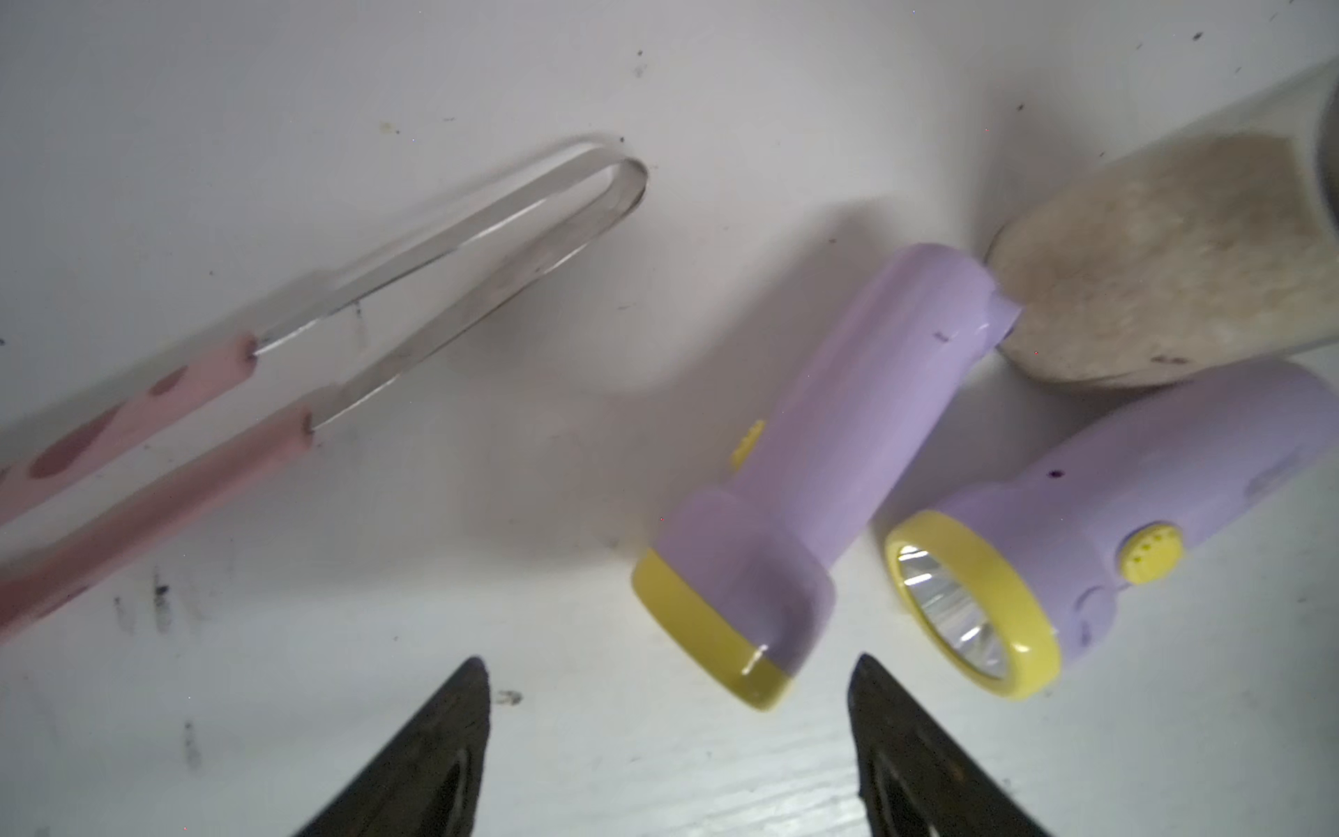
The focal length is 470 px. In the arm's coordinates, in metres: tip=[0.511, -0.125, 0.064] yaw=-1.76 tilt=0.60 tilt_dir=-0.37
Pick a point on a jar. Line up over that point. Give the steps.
Jar: pixel (1159, 266)
Spot straight below the gripper: (648, 609)
Offset right in the image ≈ 0.115 m
Offset up in the image ≈ 0.081 m
Image right, in the arm's axes = (cos(yaw), sin(yaw)) = (cos(-1.76), sin(-1.76)) = (-0.188, -0.982)
Image up, in the arm's axes = (-sin(yaw), cos(yaw)) = (0.982, -0.188)
Move = offset right × image right + offset up × image up = 0.115 × (-0.188, -0.982) + 0.081 × (0.982, -0.188) = (0.058, -0.128) m
Goal = tip + move = (0.511, -0.125) + (0.058, -0.128) = (0.569, -0.253) m
Distance to move = √(0.058² + (-0.128)²) = 0.141 m
Lined up already (within 0.02 m)? 0.141 ≥ 0.02, so no
